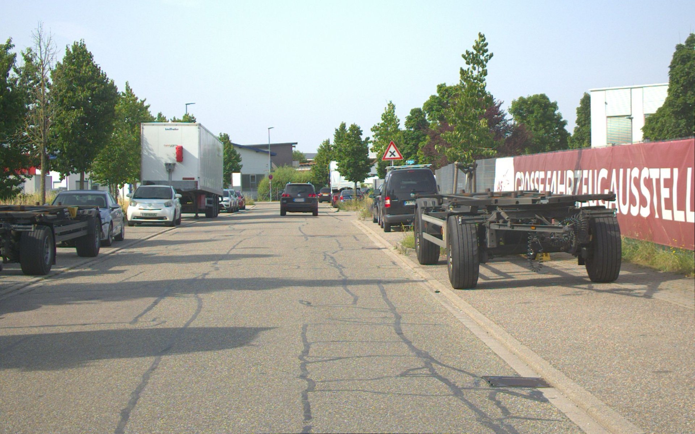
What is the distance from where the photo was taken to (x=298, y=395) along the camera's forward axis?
9.26 m

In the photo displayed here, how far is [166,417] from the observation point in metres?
8.43

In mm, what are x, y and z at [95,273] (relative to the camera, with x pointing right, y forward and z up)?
(-4608, 22869, -1110)

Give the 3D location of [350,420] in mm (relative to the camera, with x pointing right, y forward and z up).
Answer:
(35, 8313, -1387)

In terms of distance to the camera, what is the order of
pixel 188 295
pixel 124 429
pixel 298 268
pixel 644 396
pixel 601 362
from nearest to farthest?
1. pixel 124 429
2. pixel 644 396
3. pixel 601 362
4. pixel 188 295
5. pixel 298 268

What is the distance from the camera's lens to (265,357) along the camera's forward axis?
37.2 feet

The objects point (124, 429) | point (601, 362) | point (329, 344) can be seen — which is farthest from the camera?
point (329, 344)

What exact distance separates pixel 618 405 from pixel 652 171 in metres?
13.6

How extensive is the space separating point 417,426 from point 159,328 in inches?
245

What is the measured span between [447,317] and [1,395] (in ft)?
21.1

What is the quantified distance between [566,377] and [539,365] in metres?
0.77

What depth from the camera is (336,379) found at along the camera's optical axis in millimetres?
10054

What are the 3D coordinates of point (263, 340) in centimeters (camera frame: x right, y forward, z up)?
(-83, 1258, -129)

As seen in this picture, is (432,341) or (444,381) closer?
(444,381)

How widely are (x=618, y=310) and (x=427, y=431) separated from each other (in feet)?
22.6

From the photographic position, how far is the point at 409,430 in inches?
315

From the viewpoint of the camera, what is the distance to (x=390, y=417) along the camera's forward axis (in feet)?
27.7

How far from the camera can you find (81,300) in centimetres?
1763

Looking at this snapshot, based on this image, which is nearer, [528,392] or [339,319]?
[528,392]

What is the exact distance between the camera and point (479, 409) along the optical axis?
29.1 ft

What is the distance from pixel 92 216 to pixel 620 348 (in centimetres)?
1775

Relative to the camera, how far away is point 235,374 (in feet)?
34.0
